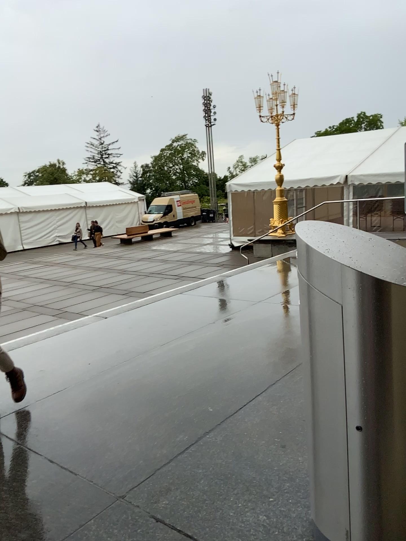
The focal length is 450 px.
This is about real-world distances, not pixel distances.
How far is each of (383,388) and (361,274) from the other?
38 centimetres

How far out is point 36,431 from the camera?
9.45 feet

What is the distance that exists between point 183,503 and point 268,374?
1.50m

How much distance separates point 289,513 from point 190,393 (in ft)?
4.47

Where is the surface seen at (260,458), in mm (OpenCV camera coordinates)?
(299, 1010, 2393)

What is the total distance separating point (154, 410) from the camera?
3.04 m

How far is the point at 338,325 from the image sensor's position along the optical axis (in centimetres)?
149

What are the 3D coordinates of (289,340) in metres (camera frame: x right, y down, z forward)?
(0.79, 0.65, 4.12)

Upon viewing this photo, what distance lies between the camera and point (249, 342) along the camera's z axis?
4152 millimetres

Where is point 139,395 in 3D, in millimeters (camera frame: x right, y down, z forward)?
(-467, 919, 3271)

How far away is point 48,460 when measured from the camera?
254cm

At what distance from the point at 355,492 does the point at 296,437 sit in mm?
1006

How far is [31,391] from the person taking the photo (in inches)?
134

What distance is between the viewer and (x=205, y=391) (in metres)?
3.26

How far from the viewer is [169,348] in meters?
4.12

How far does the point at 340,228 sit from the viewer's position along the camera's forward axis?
5.91 ft

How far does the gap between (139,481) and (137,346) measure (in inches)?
76.0

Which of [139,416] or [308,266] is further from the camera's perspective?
[139,416]

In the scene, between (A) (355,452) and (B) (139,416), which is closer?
(A) (355,452)

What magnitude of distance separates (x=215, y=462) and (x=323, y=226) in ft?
4.61
